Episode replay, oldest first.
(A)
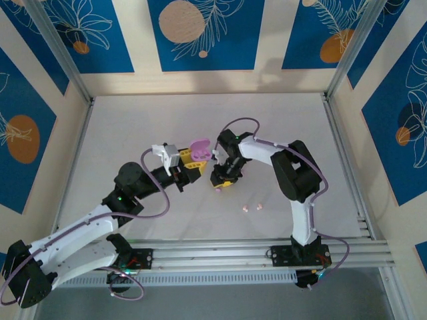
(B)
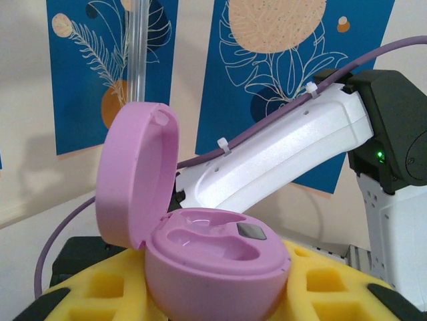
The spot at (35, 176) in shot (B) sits 25 in from the camera.
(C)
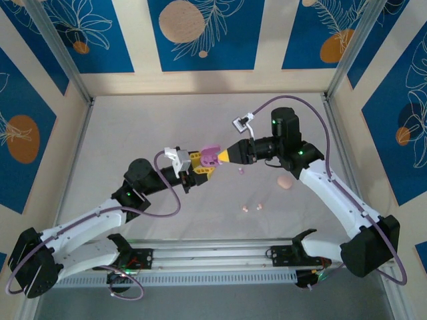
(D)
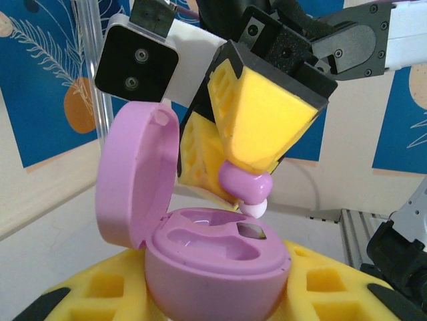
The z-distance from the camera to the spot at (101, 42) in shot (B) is 28 in.
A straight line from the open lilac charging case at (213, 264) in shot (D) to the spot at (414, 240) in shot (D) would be 15 in long.
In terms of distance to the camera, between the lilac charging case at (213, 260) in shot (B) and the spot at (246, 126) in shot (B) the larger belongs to the spot at (246, 126) in shot (B).
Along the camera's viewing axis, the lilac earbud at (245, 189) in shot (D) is 4 in out.
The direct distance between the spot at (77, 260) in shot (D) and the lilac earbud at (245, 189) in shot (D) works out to 21 in.
